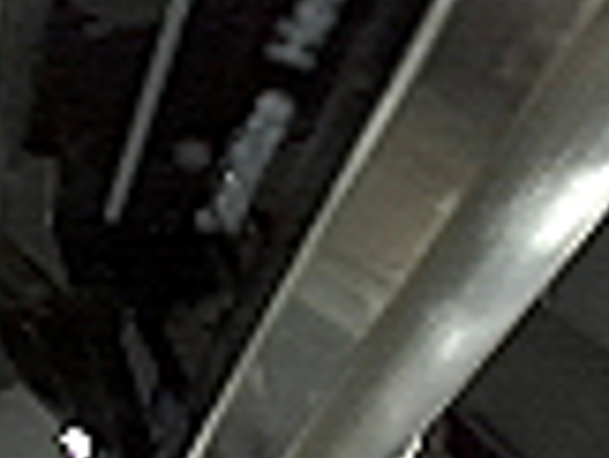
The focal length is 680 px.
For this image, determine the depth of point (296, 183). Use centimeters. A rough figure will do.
13 cm
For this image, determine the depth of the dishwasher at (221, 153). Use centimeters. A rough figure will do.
12 cm
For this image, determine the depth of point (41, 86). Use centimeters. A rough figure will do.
11 cm
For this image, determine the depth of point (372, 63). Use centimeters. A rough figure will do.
11 cm
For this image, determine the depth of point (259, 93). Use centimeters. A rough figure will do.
12 cm
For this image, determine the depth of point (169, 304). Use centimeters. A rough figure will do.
15 cm
